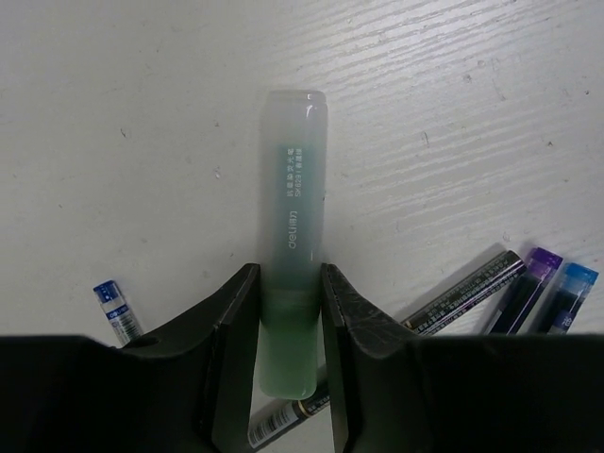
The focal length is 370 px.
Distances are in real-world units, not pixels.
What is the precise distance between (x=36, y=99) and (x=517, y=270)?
20.2cm

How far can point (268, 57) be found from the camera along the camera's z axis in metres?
0.138

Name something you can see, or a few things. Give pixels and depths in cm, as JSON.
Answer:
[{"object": "highlighter", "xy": [293, 208], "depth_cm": 13.6}]

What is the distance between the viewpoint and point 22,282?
165mm

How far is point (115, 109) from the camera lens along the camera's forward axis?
14.7 centimetres

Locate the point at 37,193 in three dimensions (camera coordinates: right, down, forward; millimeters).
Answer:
(-115, -16, 157)

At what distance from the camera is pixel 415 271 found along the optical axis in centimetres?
14.7

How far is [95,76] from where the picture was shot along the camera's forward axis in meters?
0.146

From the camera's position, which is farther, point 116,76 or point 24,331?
point 24,331

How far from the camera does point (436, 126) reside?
13.7cm

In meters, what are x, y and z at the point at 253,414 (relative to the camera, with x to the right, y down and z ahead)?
(-0.023, 0.082, 0.165)

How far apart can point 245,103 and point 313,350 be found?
3.89 inches

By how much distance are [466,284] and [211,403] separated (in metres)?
0.110

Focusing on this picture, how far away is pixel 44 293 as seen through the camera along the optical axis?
165 mm

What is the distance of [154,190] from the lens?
15.2 cm

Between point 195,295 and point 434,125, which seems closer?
point 434,125

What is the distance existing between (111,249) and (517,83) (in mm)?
173
